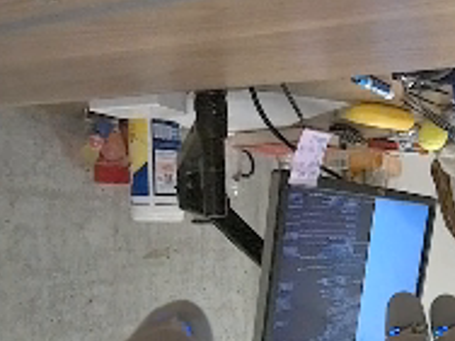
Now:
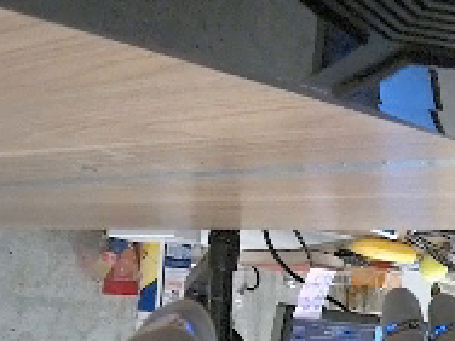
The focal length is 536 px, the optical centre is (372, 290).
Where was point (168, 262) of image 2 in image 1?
[156, 144]
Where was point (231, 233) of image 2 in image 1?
[216, 95]
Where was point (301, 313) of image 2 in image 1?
[296, 179]
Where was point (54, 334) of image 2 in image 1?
[50, 226]
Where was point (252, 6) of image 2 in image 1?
out of view
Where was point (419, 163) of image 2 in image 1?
out of view
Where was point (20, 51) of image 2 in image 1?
out of view
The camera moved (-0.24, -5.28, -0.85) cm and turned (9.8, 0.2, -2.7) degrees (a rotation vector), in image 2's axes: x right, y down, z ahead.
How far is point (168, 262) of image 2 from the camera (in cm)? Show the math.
Match in image 1: (156, 144)
Lens distortion: small, but non-square pixels can throw off triangulation
Depth by eye ≈ 117.6 cm
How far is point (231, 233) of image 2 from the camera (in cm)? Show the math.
Match in image 1: (216, 95)
Lens distortion: small, but non-square pixels can throw off triangulation
Depth by eye ≈ 82.8 cm
